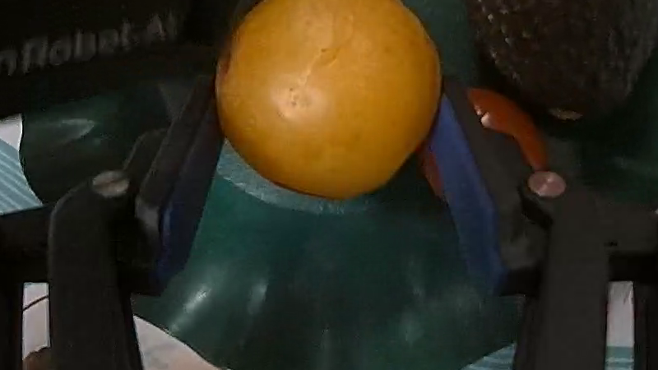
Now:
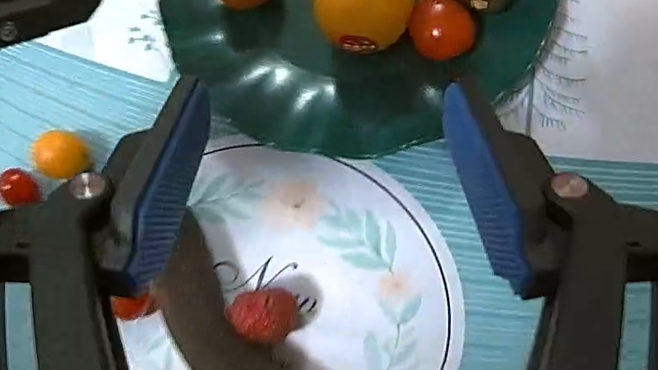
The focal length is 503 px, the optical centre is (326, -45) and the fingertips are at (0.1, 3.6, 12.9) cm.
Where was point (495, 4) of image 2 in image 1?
[597, 111]
